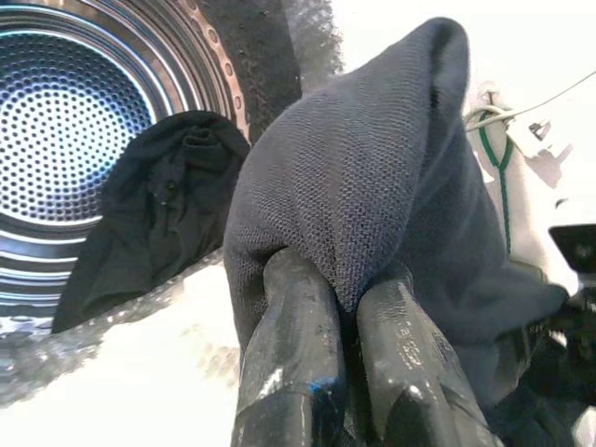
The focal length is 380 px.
the point at (311, 219) camera depth: 8.1 centimeters
distance from camera to the point at (457, 184): 10.8 centimeters
camera range to the point at (22, 411): 18.0 centimeters
sensor-to-point at (36, 279) distance: 61.4 centimeters
range to the point at (399, 326): 6.4 centimeters
the point at (300, 241) distance from lens: 8.4 centimeters
d(the point at (399, 326), the point at (426, 103)): 5.3 centimeters
the point at (426, 103) z distance from camera: 8.8 centimeters
